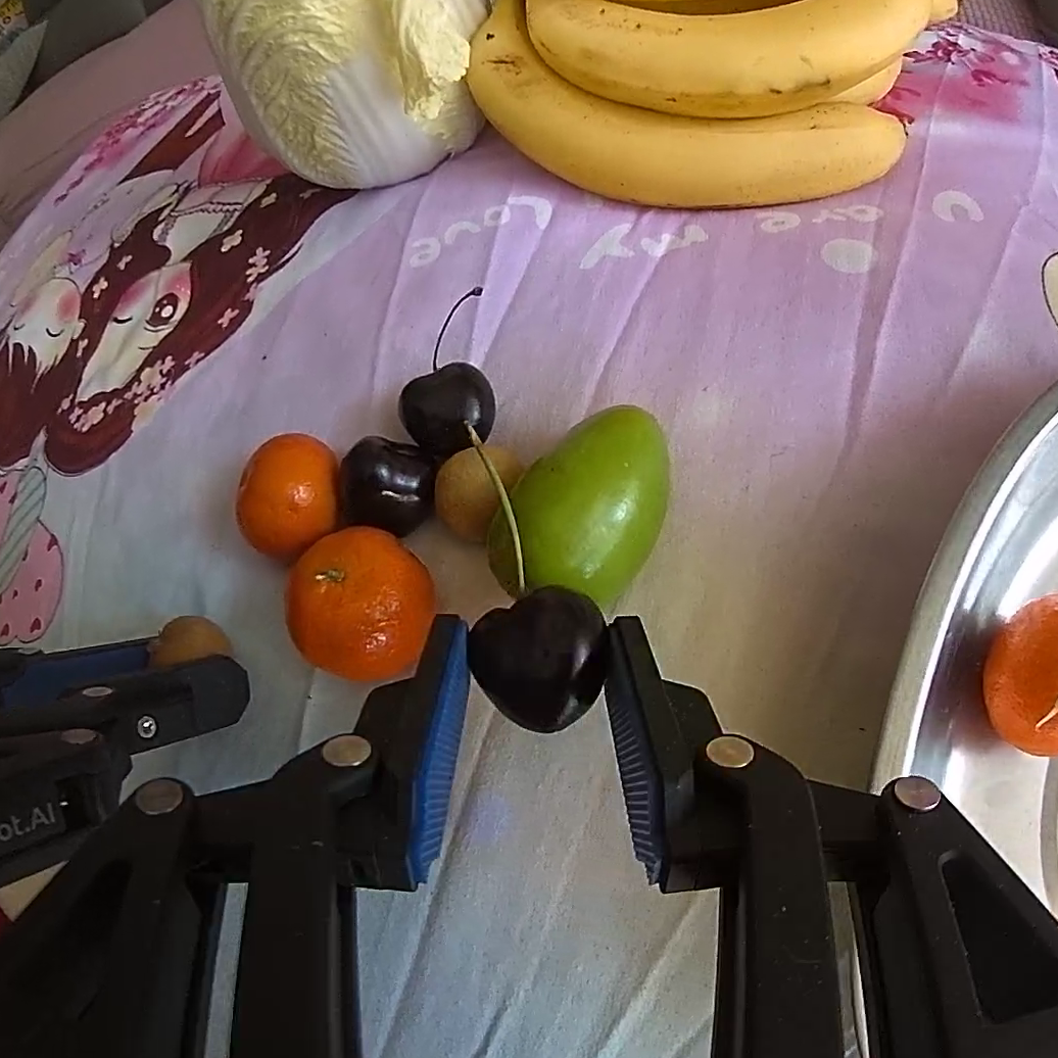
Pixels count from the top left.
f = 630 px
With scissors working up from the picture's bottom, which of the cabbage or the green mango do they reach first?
The green mango.
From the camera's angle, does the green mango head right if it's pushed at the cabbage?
No.
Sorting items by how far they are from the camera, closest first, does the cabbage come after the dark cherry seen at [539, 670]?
Yes.
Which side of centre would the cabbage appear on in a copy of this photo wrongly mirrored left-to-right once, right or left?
Right.
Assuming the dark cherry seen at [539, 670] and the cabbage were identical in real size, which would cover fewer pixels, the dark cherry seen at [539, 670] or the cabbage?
The cabbage.
